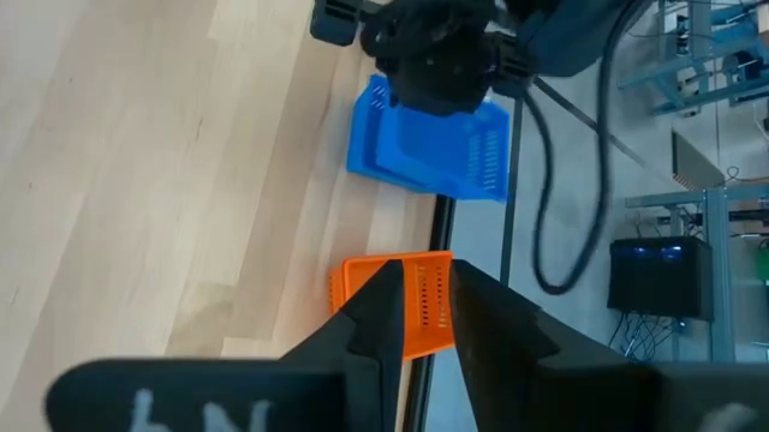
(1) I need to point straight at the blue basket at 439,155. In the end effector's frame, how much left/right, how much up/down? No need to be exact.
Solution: 6 centimetres right, then 5 centimetres down
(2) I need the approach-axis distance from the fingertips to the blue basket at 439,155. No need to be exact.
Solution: About 42 centimetres
